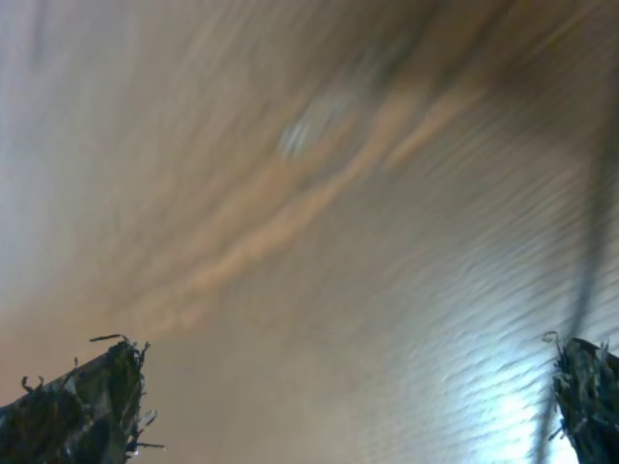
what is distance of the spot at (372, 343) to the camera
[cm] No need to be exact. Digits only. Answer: 22
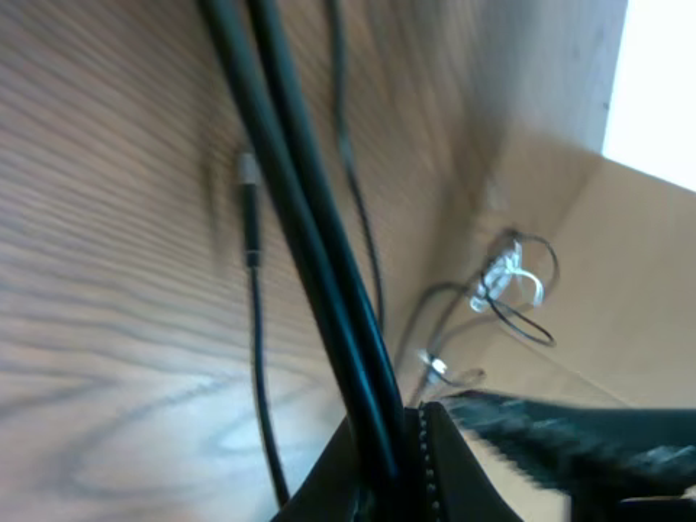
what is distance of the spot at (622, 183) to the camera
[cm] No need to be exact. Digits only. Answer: 85
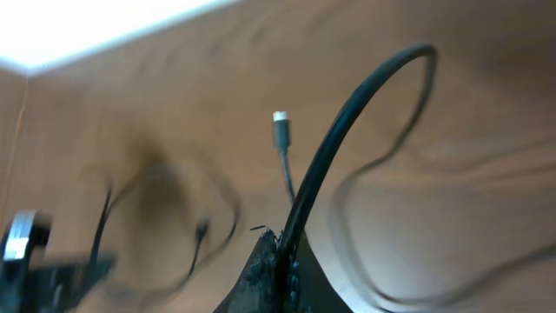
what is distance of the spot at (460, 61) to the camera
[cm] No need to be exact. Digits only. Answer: 34
